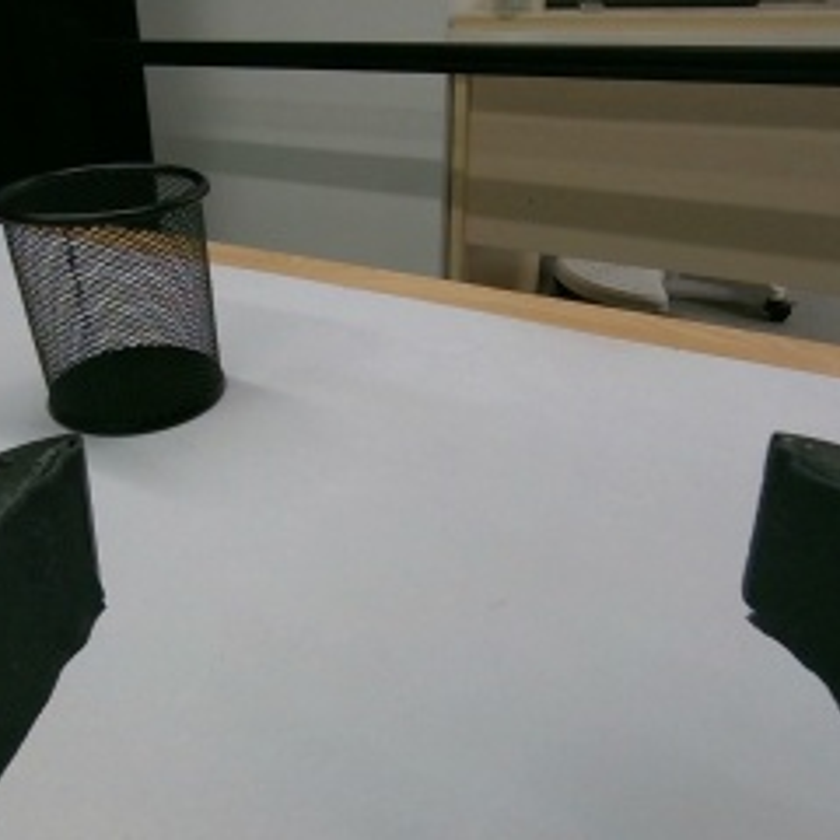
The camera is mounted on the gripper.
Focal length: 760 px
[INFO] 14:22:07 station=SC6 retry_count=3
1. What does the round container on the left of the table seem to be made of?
It seems to be made of black metal mesh.
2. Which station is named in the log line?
The station in the log line is SC6.
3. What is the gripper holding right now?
Nothing; it's open and empty.
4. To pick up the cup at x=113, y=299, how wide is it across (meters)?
0.076 meters
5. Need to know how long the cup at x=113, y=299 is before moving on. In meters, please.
0.127 meters
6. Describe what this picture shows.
A black mesh pen holder stands on a white surface with a wooden edge, between and beyond the open dark jaws of a gripper, with a wall and pale office furniture in the background.
